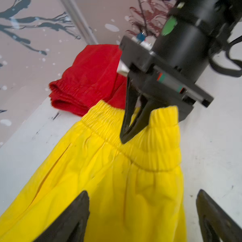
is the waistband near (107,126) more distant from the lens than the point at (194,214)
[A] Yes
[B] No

A

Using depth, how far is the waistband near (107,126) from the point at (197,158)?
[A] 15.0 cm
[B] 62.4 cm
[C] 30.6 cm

A

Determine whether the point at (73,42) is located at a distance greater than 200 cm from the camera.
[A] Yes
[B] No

B

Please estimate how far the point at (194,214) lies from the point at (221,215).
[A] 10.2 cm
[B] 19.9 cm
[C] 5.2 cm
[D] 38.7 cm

A

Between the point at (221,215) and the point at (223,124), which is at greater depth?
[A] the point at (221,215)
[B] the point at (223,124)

B

